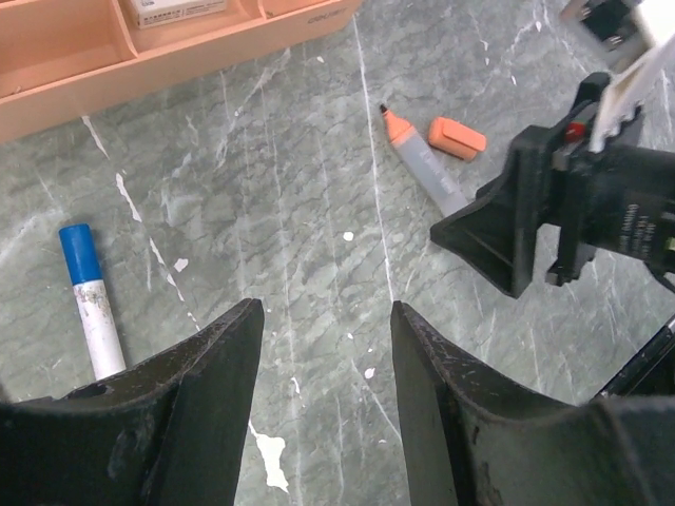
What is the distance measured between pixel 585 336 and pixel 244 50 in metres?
0.36

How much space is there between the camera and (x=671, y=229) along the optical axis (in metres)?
0.21

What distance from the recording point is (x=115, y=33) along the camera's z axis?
9.51 inches

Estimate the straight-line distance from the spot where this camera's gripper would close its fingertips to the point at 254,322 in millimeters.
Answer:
26

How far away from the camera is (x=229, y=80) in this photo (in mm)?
301

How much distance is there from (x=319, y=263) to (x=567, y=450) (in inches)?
10.66

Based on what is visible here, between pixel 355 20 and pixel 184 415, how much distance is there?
0.34m

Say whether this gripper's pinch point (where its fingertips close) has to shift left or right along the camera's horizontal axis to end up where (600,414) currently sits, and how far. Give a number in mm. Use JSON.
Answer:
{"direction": "right", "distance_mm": 23}

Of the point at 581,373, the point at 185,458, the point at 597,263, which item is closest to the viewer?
the point at 185,458

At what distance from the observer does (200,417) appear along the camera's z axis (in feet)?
0.28

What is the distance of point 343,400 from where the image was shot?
0.981ft

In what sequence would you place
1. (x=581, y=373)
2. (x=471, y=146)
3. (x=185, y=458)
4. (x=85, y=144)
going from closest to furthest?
(x=185, y=458) < (x=85, y=144) < (x=471, y=146) < (x=581, y=373)

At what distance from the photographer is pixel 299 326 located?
0.29m

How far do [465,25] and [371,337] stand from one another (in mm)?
282

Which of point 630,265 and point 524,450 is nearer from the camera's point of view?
point 524,450

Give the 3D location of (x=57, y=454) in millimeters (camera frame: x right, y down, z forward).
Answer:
(-30, 21, 48)

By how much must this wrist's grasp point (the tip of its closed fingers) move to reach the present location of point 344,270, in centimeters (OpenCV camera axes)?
(0.8, -0.6, 16.4)

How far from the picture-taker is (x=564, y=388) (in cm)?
37.6

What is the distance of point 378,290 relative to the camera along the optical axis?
321 mm

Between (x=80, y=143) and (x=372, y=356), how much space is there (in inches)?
8.76

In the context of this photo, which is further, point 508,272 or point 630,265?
point 630,265

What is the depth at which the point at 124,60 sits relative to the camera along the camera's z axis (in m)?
0.26

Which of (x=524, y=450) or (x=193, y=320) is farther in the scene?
(x=193, y=320)

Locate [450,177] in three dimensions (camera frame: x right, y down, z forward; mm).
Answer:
(88, -58, 351)

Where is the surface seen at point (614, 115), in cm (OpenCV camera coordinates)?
(12.7, -6.3, 20.5)

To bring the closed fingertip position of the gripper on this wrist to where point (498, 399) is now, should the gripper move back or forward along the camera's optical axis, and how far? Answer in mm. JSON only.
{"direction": "back", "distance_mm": 78}

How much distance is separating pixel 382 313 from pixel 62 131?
0.741ft
